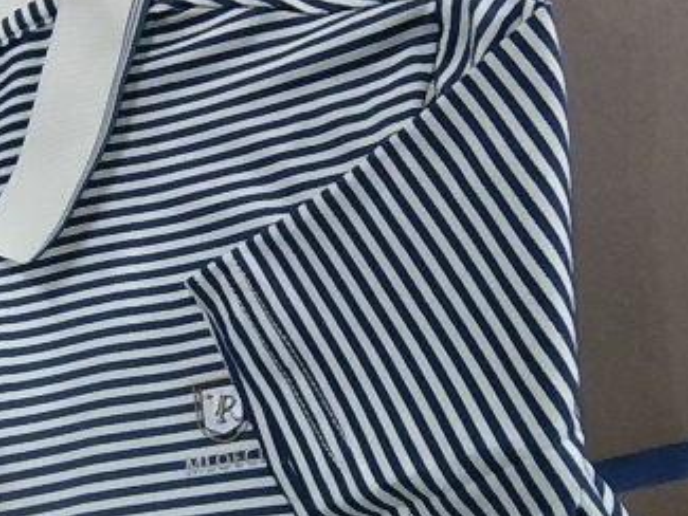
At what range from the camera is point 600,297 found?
0.964 ft

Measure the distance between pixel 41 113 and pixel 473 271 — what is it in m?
0.18

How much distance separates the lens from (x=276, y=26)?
1.145 feet

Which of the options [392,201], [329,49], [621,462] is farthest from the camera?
[329,49]

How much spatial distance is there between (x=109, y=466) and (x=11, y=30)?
6.92 inches

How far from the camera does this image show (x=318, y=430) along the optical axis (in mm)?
303

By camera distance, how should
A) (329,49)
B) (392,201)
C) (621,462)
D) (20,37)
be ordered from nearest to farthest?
(621,462)
(392,201)
(329,49)
(20,37)

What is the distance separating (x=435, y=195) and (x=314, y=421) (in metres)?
0.08

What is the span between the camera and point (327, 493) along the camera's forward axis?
0.29m

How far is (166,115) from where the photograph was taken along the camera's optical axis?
1.169ft

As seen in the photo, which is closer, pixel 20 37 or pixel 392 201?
pixel 392 201

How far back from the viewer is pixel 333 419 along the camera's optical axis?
0.30 m

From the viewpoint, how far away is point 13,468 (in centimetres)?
34.0

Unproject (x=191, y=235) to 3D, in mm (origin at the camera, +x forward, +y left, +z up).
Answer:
(343, 54, 8)

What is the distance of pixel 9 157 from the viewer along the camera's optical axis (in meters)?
0.38

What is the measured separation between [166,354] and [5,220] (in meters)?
0.09

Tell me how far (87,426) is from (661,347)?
0.623 ft

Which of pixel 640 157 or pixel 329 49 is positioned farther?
pixel 329 49

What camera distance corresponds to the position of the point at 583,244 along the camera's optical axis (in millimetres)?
299

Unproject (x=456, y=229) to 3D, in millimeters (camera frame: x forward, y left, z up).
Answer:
(301, -34, 8)

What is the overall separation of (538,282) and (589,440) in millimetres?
49

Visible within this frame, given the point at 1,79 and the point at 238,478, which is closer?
the point at 238,478

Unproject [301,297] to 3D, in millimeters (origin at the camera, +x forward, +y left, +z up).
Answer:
(319, 14, -13)
